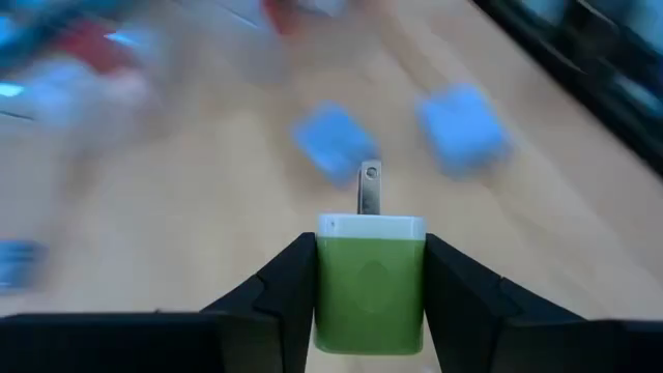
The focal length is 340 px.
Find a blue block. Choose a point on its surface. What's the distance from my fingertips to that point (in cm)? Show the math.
Where the fingertips would meet: pixel (365, 248), depth ~ 11.0 cm
Blue block: pixel (333, 140), depth ~ 26.3 cm
Ahead = object depth - fingertip depth = 26.3 - 11.0 = 15.3 cm
Right of the fingertips ~ -1.1 cm
Down from the fingertips ~ -5.8 cm
Straight-line distance = sqrt(ahead**2 + right**2 + down**2) = sqrt(15.3**2 + (-1.1)**2 + (-5.8)**2) = 16.4 cm
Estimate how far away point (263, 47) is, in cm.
37.4
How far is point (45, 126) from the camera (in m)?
0.416
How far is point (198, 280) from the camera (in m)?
0.272
